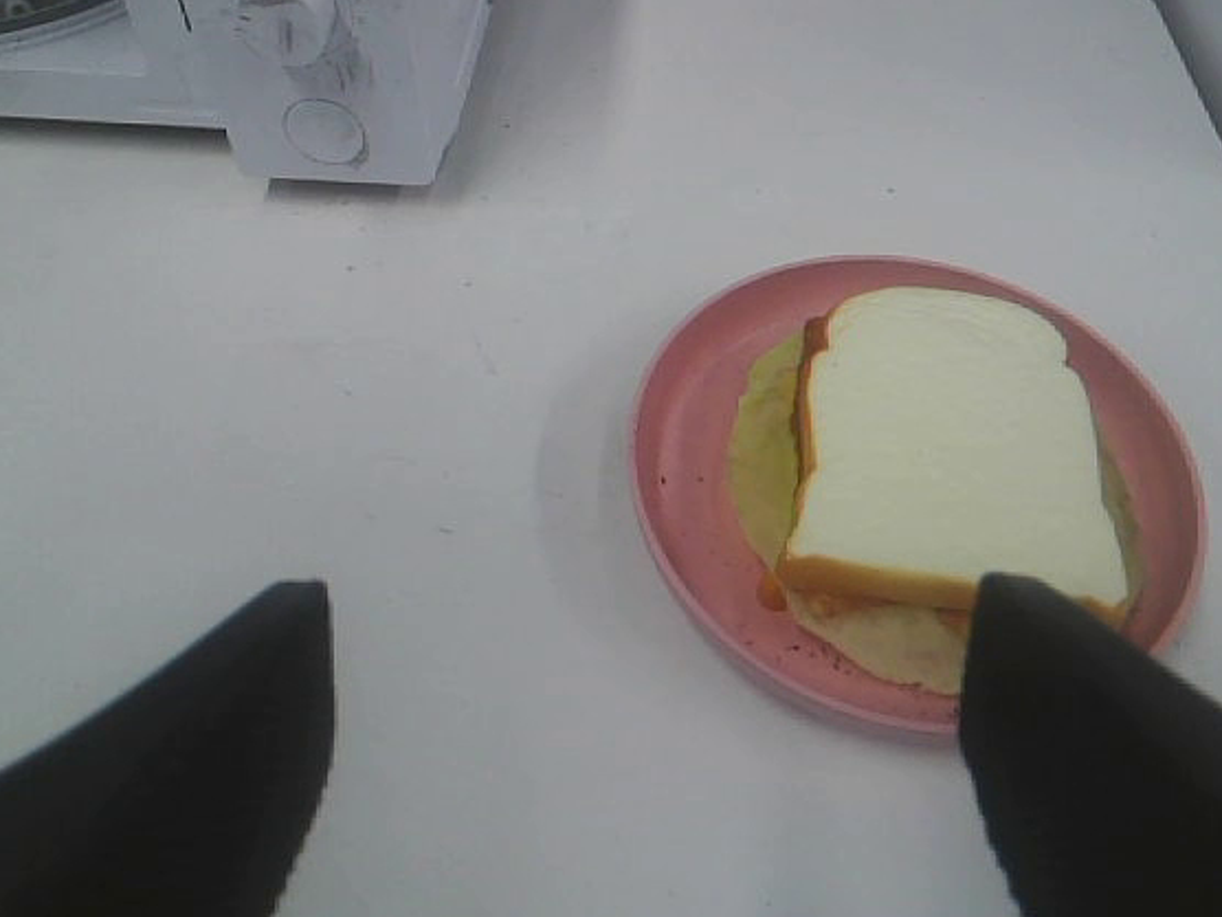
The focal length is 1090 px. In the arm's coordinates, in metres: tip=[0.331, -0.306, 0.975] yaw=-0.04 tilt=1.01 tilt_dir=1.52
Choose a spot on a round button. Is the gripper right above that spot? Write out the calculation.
Round button: at (326, 133)
Spot straight below the gripper: below the image
Error right in the image ≈ -0.136 m
Error up in the image ≈ 0.343 m
Image right, in the arm's axes = (cos(yaw), sin(yaw)) = (cos(-0.04), sin(-0.04)) = (0.999, -0.040)
Image up, in the arm's axes = (-sin(yaw), cos(yaw)) = (0.040, 0.999)
Move = error right × image right + error up × image up = -0.136 × (0.999, -0.040) + 0.343 × (0.040, 0.999) = (-0.122, 0.348) m
New position = tip + move = (0.331, -0.306) + (-0.122, 0.348) = (0.209, 0.042) m
Distance to move = √((-0.122)² + 0.348²) = 0.369 m
Lined up (within 0.02 m)? 0.369 ≥ 0.02, so no
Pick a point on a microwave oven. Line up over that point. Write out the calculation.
Microwave oven: at (306, 18)
Spot straight below the gripper: below the image
Error right in the image ≈ -0.127 m
Error up in the image ≈ 0.333 m
Image right, in the arm's axes = (cos(yaw), sin(yaw)) = (cos(-0.04), sin(-0.04)) = (0.999, -0.040)
Image up, in the arm's axes = (-sin(yaw), cos(yaw)) = (0.040, 0.999)
Move = error right × image right + error up × image up = -0.127 × (0.999, -0.040) + 0.333 × (0.040, 0.999) = (-0.114, 0.338) m
New position = tip + move = (0.331, -0.306) + (-0.114, 0.338) = (0.217, 0.032) m
Distance to move = √((-0.114)² + 0.338²) = 0.357 m
Lined up before the move (within 0.02 m)? 0.357 ≥ 0.02, so no
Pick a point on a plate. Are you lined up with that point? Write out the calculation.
Plate: at (691, 390)
Spot straight below the gripper: below the image
Error right in the image ≈ 0.028 m
Error up in the image ≈ 0.213 m
Image right, in the arm's axes = (cos(yaw), sin(yaw)) = (cos(-0.04), sin(-0.04)) = (0.999, -0.040)
Image up, in the arm's axes = (-sin(yaw), cos(yaw)) = (0.040, 0.999)
Move = error right × image right + error up × image up = 0.028 × (0.999, -0.040) + 0.213 × (0.040, 0.999) = (0.036, 0.212) m
New position = tip + move = (0.331, -0.306) + (0.036, 0.212) = (0.367, -0.094) m
Distance to move = √(0.036² + 0.212²) = 0.215 m
Lined up (within 0.02 m)? 0.215 ≥ 0.02, so no
